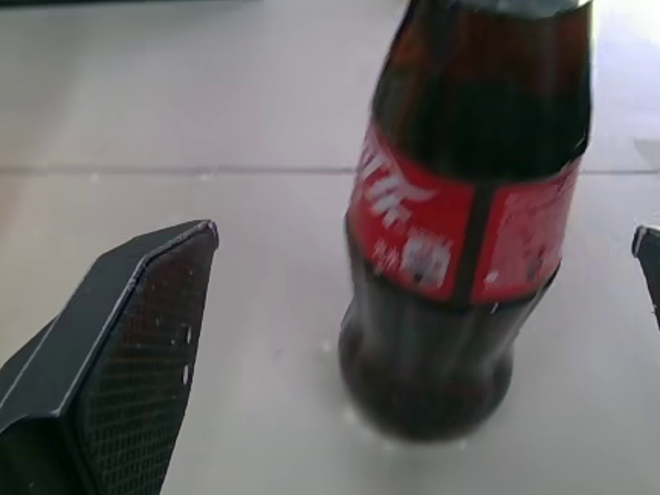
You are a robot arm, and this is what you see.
[request] How far back from the surface at (135, 459) is the surface at (228, 174) along the optical axis?
(A) 23.0 cm
(B) 13.8 cm
[reply] (A) 23.0 cm
[request] How far off is the surface at (498, 326) from whoever took this picture?
(A) 5.7 cm
(B) 16.6 cm
(C) 11.6 cm
(D) 8.1 cm
[reply] (B) 16.6 cm
[request] Please verify whether the lens is less than 6 cm from the sixth cola bottle at (471, 194).
(A) No
(B) Yes
[reply] (A) No
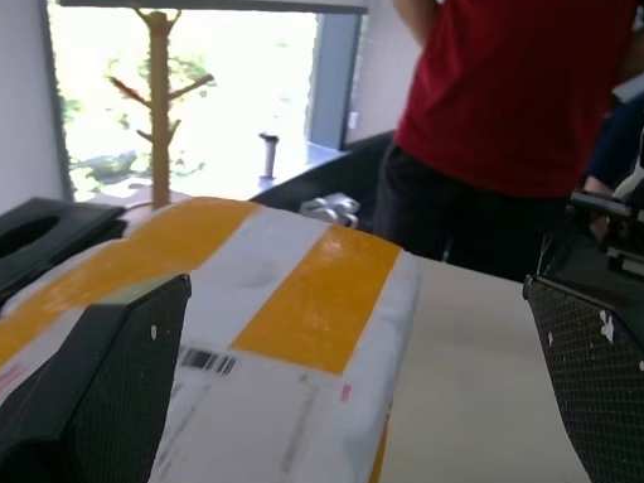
[request] How far back from the surface at (187, 384) is the surface at (34, 39) along the optical axis?
(A) 12.2 cm
(B) 69.6 cm
(C) 21.8 cm
(D) 38.9 cm
[reply] (B) 69.6 cm
[request] How far off is the red shirt at (526, 61) from whoever took this picture?
(A) 138.4 cm
(B) 35.5 cm
(C) 87.9 cm
(D) 55.9 cm
[reply] (C) 87.9 cm
[request] Please verify whether the lens is less than 32 cm from the surface at (235, 400).
(A) Yes
(B) No
[reply] (A) Yes
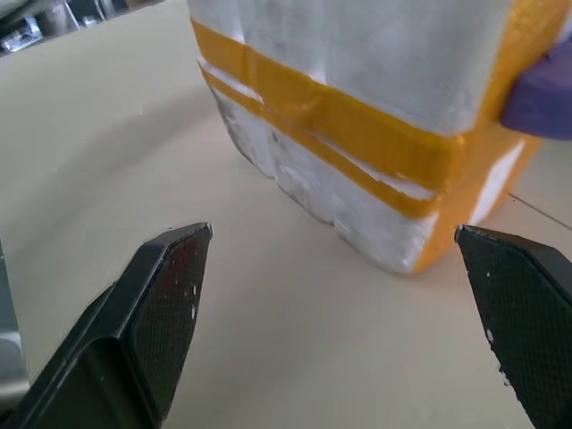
[request] How far back from the surface at (438, 59) is the crate at (332, 196) along the optical axis?
(A) 4.1 cm
(B) 13.4 cm
(C) 24.0 cm
(D) 7.4 cm
[reply] (B) 13.4 cm
[request] How far off is the surface at (261, 56) from whoever took this picture?
(A) 41.9 cm
(B) 143.6 cm
(C) 77.5 cm
(D) 22.6 cm
[reply] (D) 22.6 cm
[request] Please verify whether the lens is less than 3 cm from the surface at (149, 382).
(A) Yes
(B) No
[reply] (B) No
